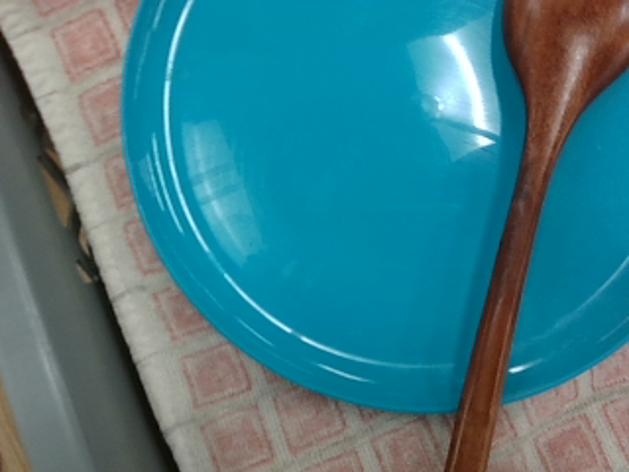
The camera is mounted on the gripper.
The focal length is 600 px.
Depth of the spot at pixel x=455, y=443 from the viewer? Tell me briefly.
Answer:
Along the camera's viewing axis, the spot at pixel x=455, y=443 is 0.164 metres out.
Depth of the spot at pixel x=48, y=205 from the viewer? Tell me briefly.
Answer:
Along the camera's viewing axis, the spot at pixel x=48, y=205 is 0.181 metres out.
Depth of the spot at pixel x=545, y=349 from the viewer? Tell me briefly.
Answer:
Along the camera's viewing axis, the spot at pixel x=545, y=349 is 0.174 metres out.
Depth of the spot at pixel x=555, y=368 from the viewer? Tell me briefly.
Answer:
Along the camera's viewing axis, the spot at pixel x=555, y=368 is 0.172 metres out.
